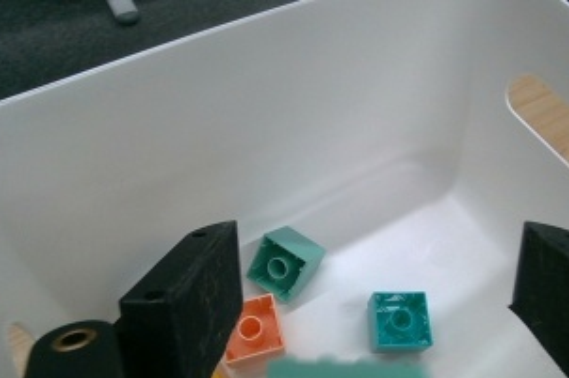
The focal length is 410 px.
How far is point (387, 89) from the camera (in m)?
0.238
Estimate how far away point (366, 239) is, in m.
0.278
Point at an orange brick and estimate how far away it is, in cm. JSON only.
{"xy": [257, 337], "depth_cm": 21.3}
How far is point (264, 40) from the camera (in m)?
0.167
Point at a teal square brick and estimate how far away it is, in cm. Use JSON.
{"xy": [398, 318], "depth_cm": 23.5}
